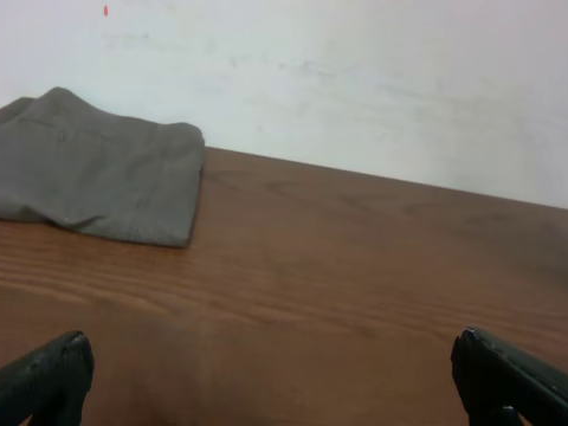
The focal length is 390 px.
Camera-to-surface at x=143, y=169 range?
Around 45.4cm
Let me know the depth of the surface at x=549, y=234.
Around 59.2cm
Estimate depth: the surface at x=363, y=123.
Around 59.6cm
When you look at this picture and think about how far things are from the camera, which would you say is nearer, the surface at x=182, y=360 or the surface at x=38, y=94?
The surface at x=182, y=360
